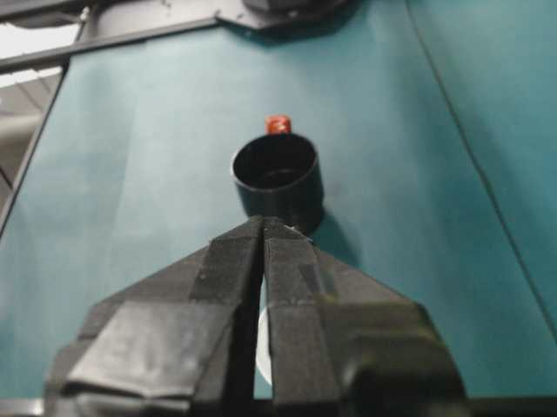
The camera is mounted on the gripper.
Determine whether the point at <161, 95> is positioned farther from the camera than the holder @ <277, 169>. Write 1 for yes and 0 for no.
1
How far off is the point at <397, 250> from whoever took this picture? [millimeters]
It's roughly 440 millimeters from the lens.
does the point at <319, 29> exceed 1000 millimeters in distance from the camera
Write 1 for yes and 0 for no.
0
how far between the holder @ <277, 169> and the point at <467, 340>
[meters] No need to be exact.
Straight line: 0.22 meters.
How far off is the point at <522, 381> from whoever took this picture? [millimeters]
Depth: 347 millimeters.
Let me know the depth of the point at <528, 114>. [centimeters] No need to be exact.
About 53 centimeters from the camera.
